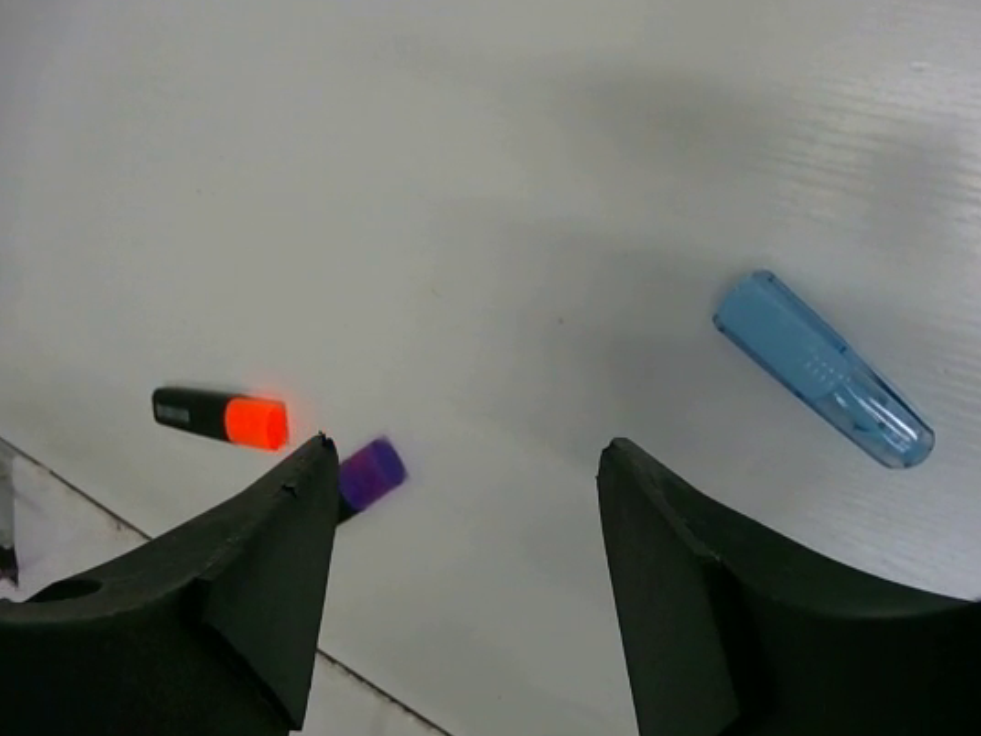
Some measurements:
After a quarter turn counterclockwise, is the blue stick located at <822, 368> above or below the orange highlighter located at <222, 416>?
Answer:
above
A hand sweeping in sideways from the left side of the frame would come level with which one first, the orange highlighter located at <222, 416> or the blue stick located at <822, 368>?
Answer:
the orange highlighter
